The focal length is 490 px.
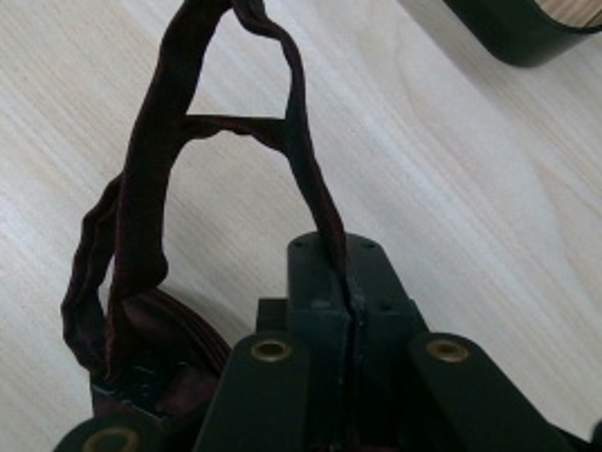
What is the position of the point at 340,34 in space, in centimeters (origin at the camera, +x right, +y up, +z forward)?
(1.4, 6.7, 17.5)

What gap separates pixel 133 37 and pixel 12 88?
44 millimetres

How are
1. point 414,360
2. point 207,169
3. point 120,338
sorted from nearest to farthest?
point 414,360 → point 120,338 → point 207,169

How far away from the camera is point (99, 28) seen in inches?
6.51

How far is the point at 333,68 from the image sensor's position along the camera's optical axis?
17.4 centimetres

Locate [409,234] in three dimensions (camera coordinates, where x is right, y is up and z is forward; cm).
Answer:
(3.8, -0.3, 17.2)

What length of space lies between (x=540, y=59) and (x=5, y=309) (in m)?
0.201

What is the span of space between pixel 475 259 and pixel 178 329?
0.105m

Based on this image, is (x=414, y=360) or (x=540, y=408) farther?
(x=540, y=408)

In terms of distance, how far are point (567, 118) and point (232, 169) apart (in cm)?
12.4

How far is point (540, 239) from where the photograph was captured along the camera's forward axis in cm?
17.8

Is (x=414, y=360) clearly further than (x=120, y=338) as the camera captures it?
No

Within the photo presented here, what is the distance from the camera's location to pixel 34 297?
0.508ft

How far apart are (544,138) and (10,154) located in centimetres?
18.6

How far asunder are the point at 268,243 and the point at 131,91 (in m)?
0.069

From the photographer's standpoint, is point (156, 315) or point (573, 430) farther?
point (573, 430)

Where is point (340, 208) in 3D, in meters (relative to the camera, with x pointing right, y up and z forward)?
(0.013, 0.006, 0.170)

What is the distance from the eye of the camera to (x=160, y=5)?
0.553 feet

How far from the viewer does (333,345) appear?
0.263ft

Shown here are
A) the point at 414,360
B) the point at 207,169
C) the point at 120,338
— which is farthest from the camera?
the point at 207,169

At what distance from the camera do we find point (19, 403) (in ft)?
0.498

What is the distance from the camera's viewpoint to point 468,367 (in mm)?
69

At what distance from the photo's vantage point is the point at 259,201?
167 millimetres
